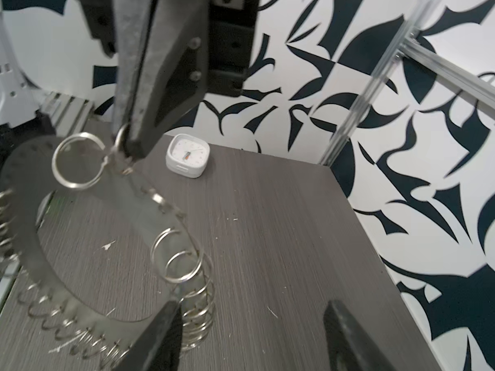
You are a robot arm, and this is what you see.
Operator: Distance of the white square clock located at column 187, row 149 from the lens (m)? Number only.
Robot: 0.642
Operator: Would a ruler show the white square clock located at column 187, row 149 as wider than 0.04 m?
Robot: Yes
